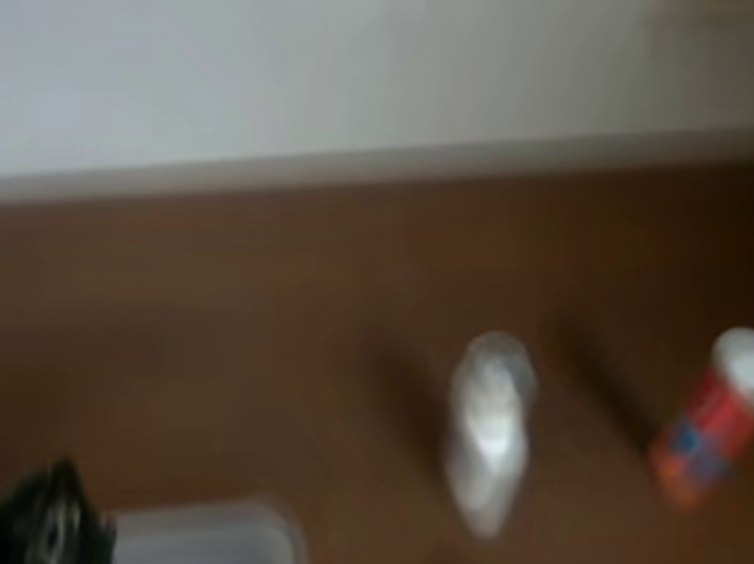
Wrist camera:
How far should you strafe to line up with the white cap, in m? 0.177 m right
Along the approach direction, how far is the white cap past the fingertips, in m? 0.253 m
